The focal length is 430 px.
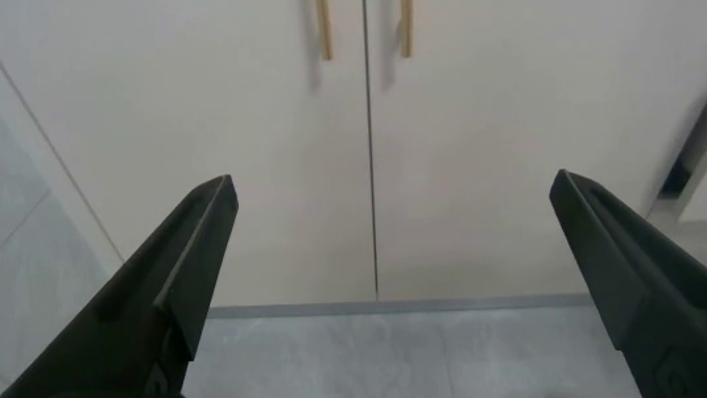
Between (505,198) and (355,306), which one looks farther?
(355,306)

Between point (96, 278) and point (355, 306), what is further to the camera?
point (355, 306)

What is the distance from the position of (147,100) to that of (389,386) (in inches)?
22.49

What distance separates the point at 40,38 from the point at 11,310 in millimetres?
314

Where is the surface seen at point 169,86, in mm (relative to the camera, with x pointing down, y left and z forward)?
(-123, 202, 480)

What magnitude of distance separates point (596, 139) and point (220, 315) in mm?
711

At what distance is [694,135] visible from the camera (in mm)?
534

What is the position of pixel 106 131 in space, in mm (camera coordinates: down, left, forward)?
(-80, 294, 519)

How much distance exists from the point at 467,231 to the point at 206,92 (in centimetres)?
39.7

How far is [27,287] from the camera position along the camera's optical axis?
533mm

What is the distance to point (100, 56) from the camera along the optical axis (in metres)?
0.459

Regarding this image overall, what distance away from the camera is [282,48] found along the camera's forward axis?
45.2 centimetres

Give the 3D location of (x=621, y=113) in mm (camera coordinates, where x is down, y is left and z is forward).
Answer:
(-100, -316, 501)

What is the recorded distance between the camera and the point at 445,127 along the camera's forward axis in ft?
1.688

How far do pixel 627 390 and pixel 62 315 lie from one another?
86.9 cm

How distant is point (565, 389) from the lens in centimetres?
69.7

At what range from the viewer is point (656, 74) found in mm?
469

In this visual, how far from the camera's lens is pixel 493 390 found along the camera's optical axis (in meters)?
0.707

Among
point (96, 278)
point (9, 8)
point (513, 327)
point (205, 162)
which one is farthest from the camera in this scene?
point (513, 327)

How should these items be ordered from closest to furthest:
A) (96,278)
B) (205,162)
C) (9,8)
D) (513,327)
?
(9,8) → (205,162) → (96,278) → (513,327)

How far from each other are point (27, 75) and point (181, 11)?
7.79 inches

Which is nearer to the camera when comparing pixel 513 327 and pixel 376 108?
pixel 376 108

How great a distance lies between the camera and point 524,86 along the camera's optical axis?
1.569 feet
